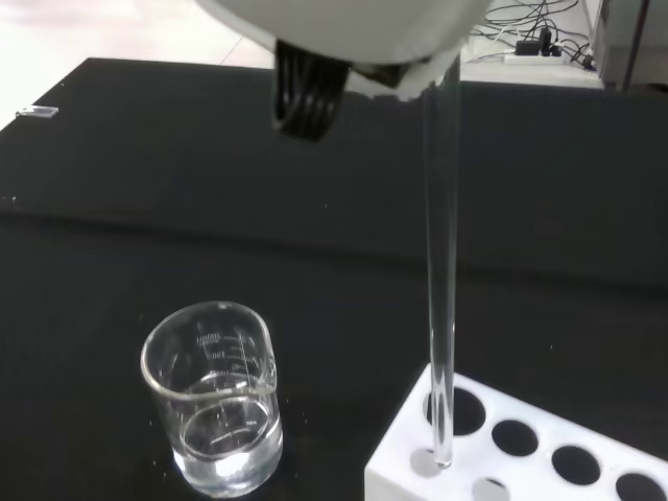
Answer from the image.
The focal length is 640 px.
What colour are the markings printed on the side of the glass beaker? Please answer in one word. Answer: White
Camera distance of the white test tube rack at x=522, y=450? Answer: About 0.299 metres.
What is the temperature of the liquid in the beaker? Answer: The photograph cannot show this.
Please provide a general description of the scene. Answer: The photograph shows a dark work surface bearing a glass beaker that contains a clear liquid and a white rack with round holes. A slender transparent rod or tube extends downward from a white device at the top of the view to the rack. Tangled cables and a power strip are visible in the background.
